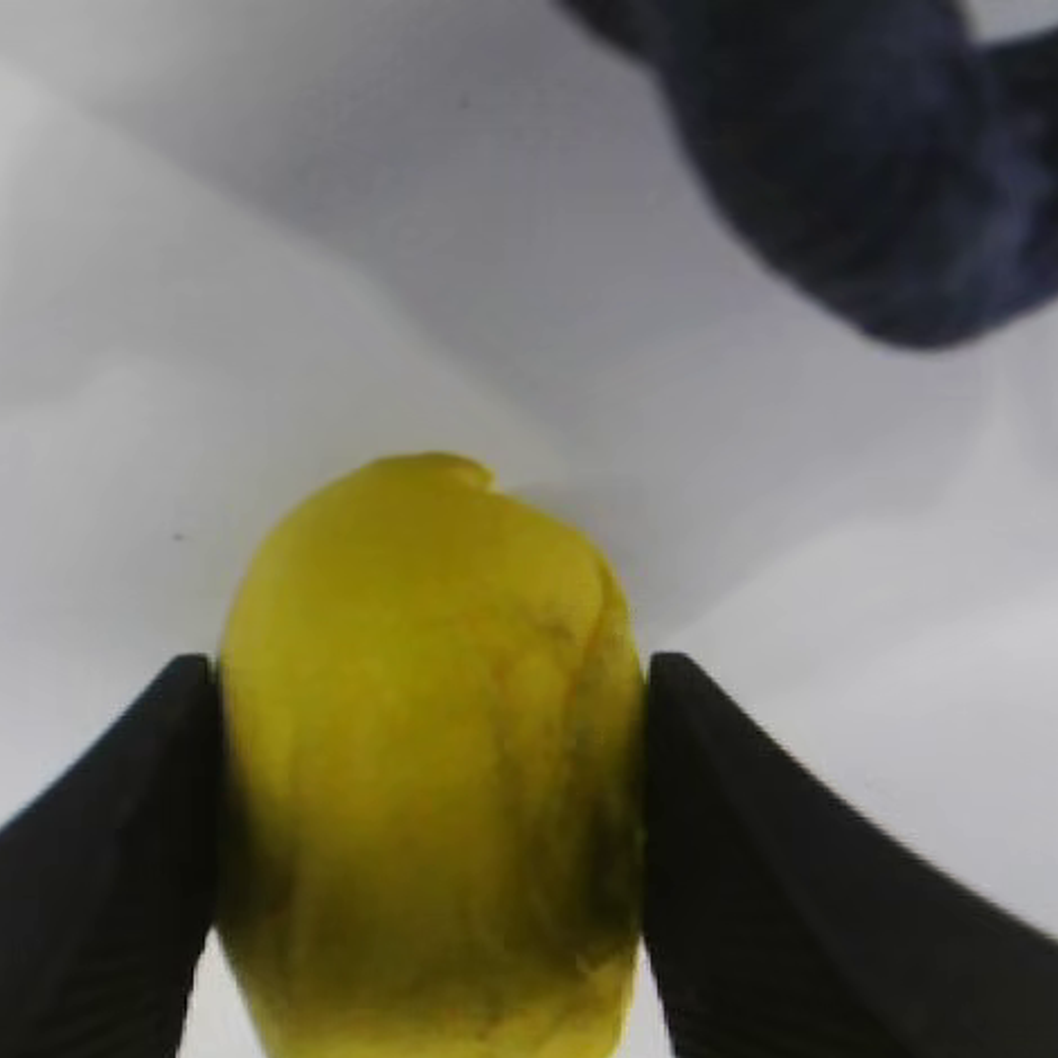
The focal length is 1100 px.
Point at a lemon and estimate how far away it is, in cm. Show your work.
Location: (435, 674)
Endpoints: (229, 766), (639, 770)
Apparent size = sqrt((639 - 229)^2 + (770 - 766)^2) = 410 px
Physical size ≈ 4.1 cm
Depth = focal length * physical size / apparent size = 1100 * 4.1 / 410 = 11.0 cm
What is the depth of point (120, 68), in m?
0.13
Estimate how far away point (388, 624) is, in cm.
10.3
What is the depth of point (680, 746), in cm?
10.0
